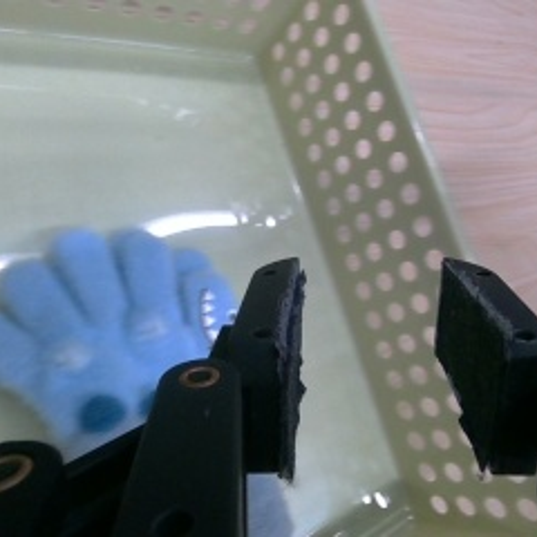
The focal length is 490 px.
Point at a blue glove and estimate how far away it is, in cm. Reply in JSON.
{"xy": [119, 307], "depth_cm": 17.7}
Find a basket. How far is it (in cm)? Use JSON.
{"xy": [204, 119], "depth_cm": 24.4}
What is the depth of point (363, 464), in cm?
23.6
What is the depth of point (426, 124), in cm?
35.2
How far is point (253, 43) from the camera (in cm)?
26.3
